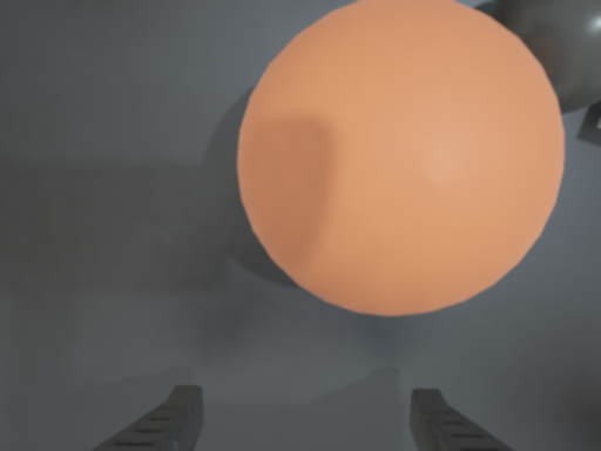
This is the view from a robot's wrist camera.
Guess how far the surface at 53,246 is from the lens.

0.13 m

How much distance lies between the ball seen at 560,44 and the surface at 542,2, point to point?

0.01 m

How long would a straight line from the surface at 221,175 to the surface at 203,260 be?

0.03 m

